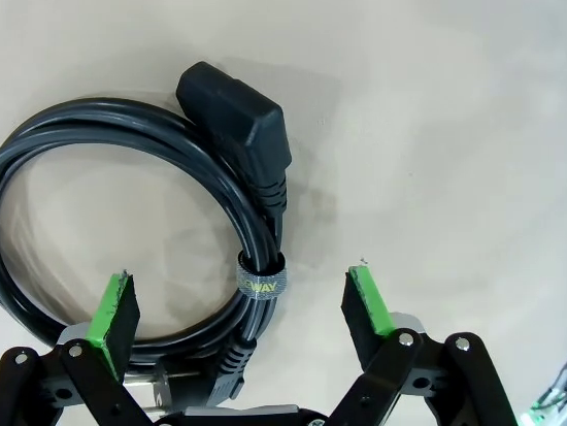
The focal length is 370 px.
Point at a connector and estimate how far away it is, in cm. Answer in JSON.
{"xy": [243, 122], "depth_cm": 10.5}
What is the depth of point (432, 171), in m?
0.147
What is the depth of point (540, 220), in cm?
16.0
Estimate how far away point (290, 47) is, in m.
0.127
